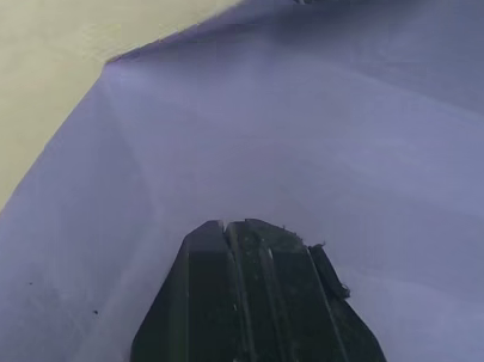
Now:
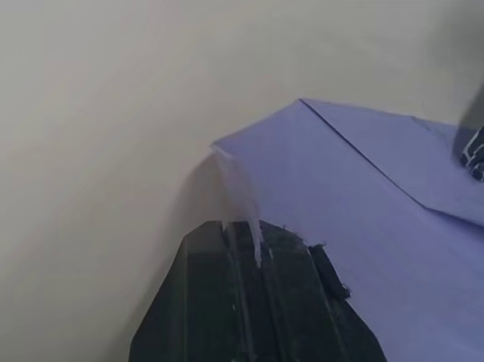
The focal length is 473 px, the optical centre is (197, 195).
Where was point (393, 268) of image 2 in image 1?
[197, 173]
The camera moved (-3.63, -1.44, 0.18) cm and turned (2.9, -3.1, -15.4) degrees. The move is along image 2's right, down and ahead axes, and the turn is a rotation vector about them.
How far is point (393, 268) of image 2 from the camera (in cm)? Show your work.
Same point in image 1: (197, 173)
Lens distortion: small
Corrected for the turn = (197, 173) rotated by (-2.9, 3.1, 15.4) degrees = (225, 201)
Parallax in x = 225 - 393 = -168 px
Pixels from centre = 225 - 197 = 28 px
Depth = (focal length * move right - pixels from centre * move ahead) / parallax = (473 * (-3.63) - 28 * 0.18) / (-168) = (-1716.99 - 5.04) / (-168) = -1722.03 / (-168) = 10.3 cm
